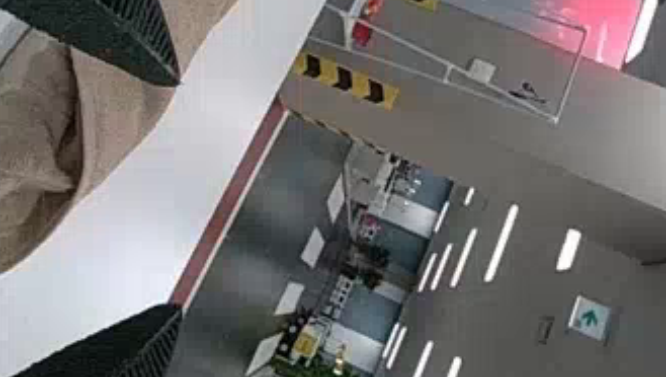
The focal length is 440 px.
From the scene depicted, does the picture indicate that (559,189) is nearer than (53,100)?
No

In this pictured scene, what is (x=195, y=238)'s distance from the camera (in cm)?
61.4

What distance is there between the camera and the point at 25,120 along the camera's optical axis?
0.877ft

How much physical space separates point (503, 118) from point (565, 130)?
330 mm

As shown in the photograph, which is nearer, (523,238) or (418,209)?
(523,238)

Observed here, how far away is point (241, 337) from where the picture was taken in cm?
512.9

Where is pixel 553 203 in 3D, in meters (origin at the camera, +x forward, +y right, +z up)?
(2.614, 1.350, -0.094)

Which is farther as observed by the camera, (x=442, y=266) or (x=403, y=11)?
(x=442, y=266)

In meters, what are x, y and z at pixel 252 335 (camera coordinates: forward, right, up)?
(5.684, -1.035, -1.891)

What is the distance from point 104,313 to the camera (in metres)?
0.481

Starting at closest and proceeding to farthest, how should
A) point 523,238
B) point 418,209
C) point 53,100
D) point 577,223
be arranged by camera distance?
1. point 53,100
2. point 577,223
3. point 523,238
4. point 418,209

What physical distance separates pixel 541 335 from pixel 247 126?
398.8 centimetres

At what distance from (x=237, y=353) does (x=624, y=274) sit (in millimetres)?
4147

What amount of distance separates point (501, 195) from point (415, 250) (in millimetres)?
12235

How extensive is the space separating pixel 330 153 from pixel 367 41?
3422 mm

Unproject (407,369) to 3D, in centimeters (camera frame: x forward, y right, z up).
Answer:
(917.1, 159.0, -383.9)

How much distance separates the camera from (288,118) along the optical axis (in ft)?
11.578

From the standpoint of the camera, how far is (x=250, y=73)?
0.578m

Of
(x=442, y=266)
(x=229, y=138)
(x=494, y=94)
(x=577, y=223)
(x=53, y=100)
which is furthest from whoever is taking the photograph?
(x=442, y=266)

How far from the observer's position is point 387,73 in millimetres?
2368

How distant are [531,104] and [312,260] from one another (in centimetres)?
623.3

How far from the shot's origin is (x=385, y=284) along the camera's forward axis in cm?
1470.8

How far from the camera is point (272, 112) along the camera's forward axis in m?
3.101
